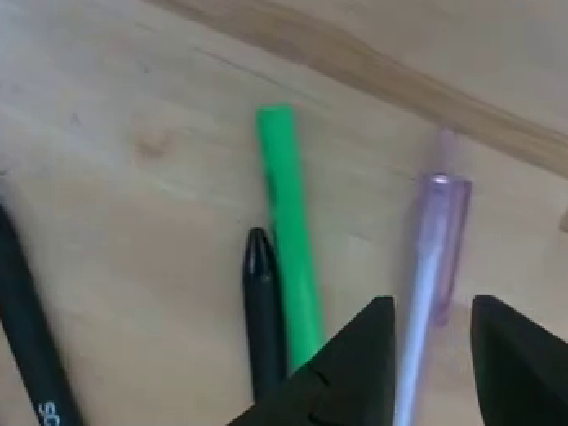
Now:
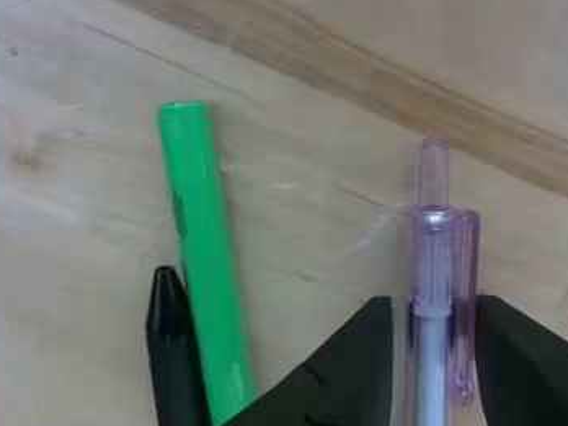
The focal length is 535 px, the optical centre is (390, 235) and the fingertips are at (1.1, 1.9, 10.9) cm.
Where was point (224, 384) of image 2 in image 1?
[301, 315]
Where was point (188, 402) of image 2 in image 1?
[272, 332]
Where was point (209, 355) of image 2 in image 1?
[289, 294]
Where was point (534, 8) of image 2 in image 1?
[521, 35]
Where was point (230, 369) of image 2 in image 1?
[304, 306]
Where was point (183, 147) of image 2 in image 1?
[276, 139]
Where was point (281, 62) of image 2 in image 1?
[344, 76]
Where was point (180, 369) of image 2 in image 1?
[268, 305]
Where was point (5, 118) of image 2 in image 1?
[139, 120]
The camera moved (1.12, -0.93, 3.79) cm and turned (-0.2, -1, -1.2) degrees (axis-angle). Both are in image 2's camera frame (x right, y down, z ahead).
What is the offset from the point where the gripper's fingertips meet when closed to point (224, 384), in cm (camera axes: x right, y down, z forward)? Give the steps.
In image 1: (301, 315)
Lens distortion: small
Without the rotation = (301, 315) rotated by (0.2, 1, 1.2) degrees = (309, 311)
Disparity in x = 309 - 224 = 85 px
Pixels from centre = 309 - 390 = -81 px
Depth = (focal length * move right - pixels from centre * move ahead) / disparity = (535 * 1.12 - (-81) * 3.79) / 85 = (599.2 - (-306.99)) / 85 = 906.19 / 85 = 10.7 cm
Right of the camera = (x - centre x) * depth / focal length = (224 - 390) * 10.7 / 535 = -3.3 cm
Down from the camera = (y - centre y) * depth / focal length = (384 - 235) * 10.7 / 535 = 3.0 cm
Offset = (right, down, depth) - fingertips = (-3.3, 3.0, 10.7) - (1.1, 1.9, 10.9) = (-4.4, 1.1, -0.2) cm
Between the fingers? maybe
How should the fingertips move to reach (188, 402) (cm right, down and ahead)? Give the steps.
In image 1: (272, 332)
Lens distortion: small
Without the rotation = (272, 332) rotated by (0.2, 1, 1.2) degrees = (280, 327)
Disparity in x = 280 - 188 = 92 px
Pixels from centre = 280 - 390 = -110 px
Depth = (focal length * move right - pixels from centre * move ahead) / disparity = (535 * 1.12 - (-110) * 3.79) / 92 = (599.2 - (-416.9)) / 92 = 1016.1 / 92 = 11.0 cm
Right of the camera = (x - centre x) * depth / focal length = (188 - 390) * 11.0 / 535 = -4.2 cm
Down from the camera = (y - centre y) * depth / focal length = (402 - 235) * 11.0 / 535 = 3.4 cm
Offset = (right, down, depth) - fingertips = (-4.2, 3.4, 11.0) - (1.1, 1.9, 10.9) = (-5.3, 1.5, 0.1) cm
Between the fingers? no
